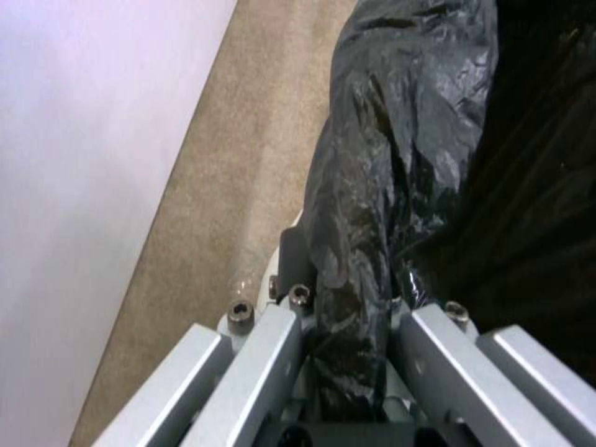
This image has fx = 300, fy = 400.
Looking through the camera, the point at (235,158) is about 58 centimeters away.
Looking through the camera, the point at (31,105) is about 24 centimeters away.
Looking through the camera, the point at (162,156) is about 49 centimeters away.
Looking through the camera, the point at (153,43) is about 41 centimeters away.
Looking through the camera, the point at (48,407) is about 31 centimeters away.
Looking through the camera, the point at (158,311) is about 43 centimeters away.
